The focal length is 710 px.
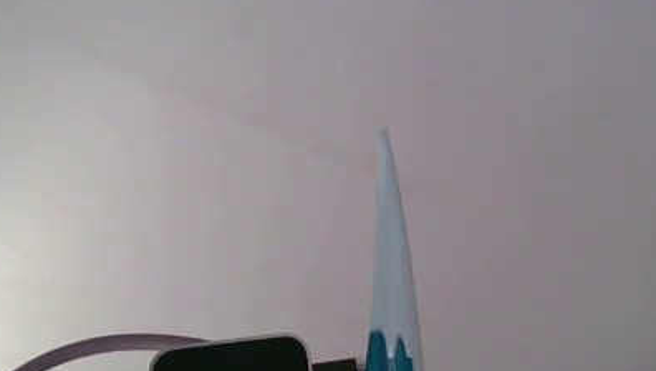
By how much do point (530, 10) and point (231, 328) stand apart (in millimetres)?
416

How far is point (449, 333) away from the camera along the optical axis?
0.68 m

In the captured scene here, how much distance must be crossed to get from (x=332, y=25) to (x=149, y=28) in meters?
0.17

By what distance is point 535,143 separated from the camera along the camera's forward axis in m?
0.67

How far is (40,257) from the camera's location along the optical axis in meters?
0.70

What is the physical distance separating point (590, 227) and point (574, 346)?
4.68 inches

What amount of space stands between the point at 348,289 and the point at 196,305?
0.484ft

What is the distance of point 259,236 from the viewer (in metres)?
0.69

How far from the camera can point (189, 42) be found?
69.2 centimetres

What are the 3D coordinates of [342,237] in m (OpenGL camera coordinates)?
(0.015, -0.051, -0.684)

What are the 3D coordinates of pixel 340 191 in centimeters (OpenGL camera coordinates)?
(1.3, -0.7, -68.4)

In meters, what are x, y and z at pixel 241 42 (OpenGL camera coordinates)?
(-0.078, 0.131, -0.689)

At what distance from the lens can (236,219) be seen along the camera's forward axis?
690 millimetres

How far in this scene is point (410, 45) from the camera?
2.229ft

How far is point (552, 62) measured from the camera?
26.41 inches

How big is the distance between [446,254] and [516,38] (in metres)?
0.21

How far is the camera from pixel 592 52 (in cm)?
66.8

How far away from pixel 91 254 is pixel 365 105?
29.6cm
